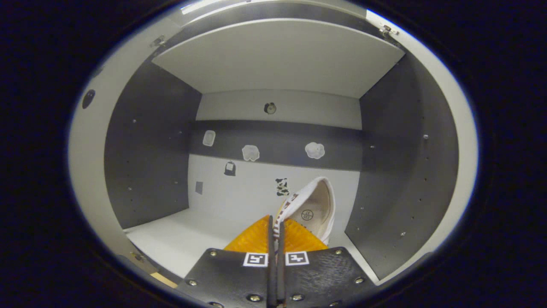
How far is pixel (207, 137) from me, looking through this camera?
Roughly 35.9 centimeters from the viewpoint.
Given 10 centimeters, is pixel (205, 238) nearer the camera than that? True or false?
False.
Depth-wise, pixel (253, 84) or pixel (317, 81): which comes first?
Should be pixel (317, 81).
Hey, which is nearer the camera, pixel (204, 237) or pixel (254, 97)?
pixel (204, 237)
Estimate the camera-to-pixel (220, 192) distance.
Approximately 35.1 centimeters.
